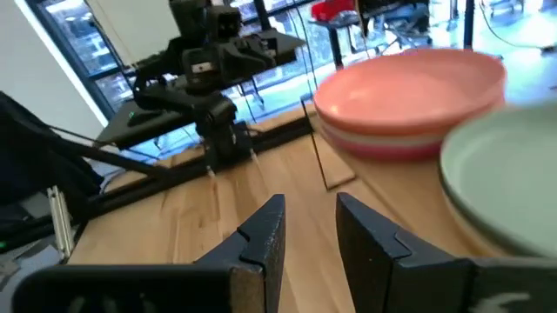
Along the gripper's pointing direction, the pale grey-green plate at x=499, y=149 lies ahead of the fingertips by twelve centimetres.
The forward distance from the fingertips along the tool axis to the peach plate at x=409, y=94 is twenty-seven centimetres.
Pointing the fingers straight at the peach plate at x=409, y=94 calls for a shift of fifteen centimetres to the right and one centimetre up.
